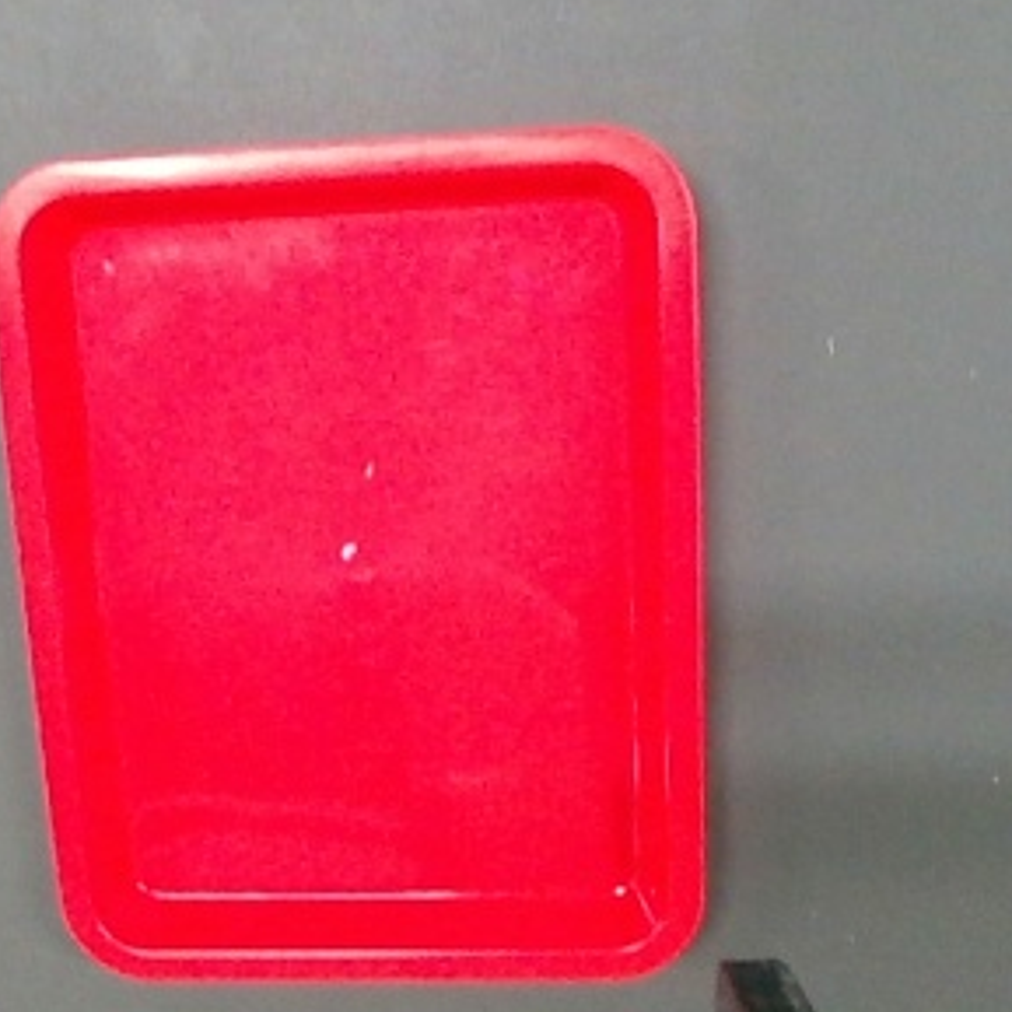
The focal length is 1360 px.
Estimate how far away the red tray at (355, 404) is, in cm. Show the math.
True span: about 33.4 cm
Edge pixels: (338, 146), (360, 976)
Span in pixels = sqrt((360 - 338)^2 + (976 - 146)^2) = 830 px
Distance from the camera = focal length * true span / span in pixels = 1360 * 33.4 / 830 = 54.7 cm
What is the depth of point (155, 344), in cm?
53.9
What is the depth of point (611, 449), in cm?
53.1
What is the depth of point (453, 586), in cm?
54.9
